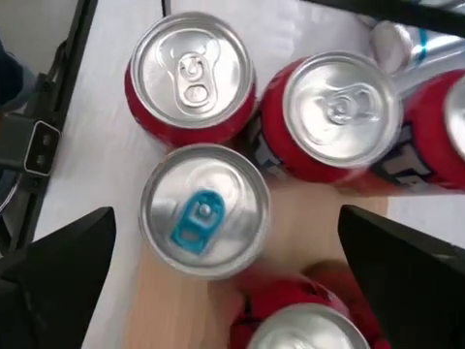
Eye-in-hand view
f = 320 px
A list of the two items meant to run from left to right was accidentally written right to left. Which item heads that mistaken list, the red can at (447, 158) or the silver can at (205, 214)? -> the red can
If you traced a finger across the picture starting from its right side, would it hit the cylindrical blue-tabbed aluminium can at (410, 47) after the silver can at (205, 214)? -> no
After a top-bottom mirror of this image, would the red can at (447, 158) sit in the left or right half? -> right
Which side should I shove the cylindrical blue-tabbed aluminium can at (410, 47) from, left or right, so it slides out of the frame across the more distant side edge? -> right
